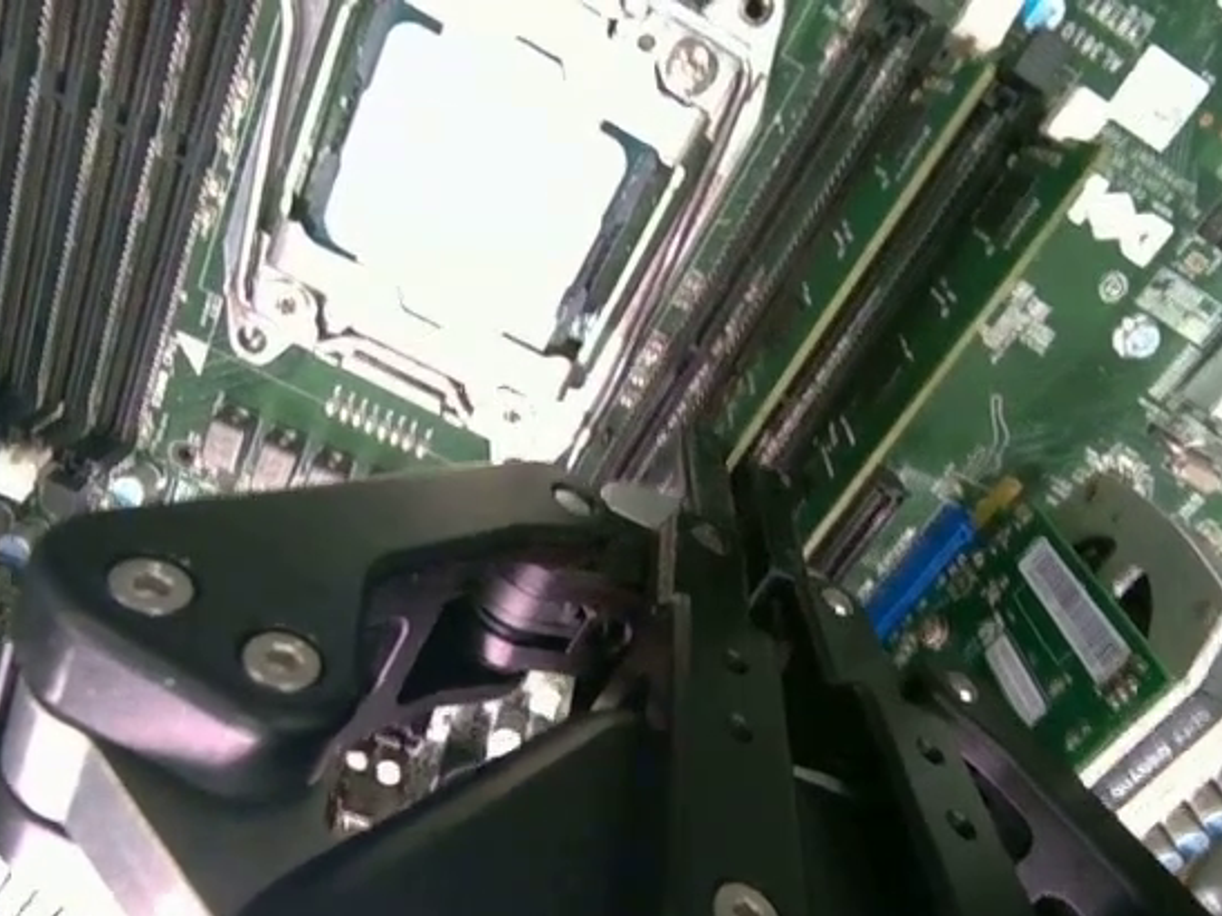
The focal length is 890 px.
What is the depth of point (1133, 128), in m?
0.150
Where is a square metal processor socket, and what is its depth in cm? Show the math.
Position in the image: (499, 184)
Edges: (270, 93), (684, 256)
Apparent size = √((684 − 270)² + (256 − 93)²) = 445 px
Actual size ≈ 7.5 cm
Depth = focal length × actual size ÷ apparent size = 890 × 7.5 ÷ 445 = 15.0 cm
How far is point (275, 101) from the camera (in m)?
0.148
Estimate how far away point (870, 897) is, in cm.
8.1
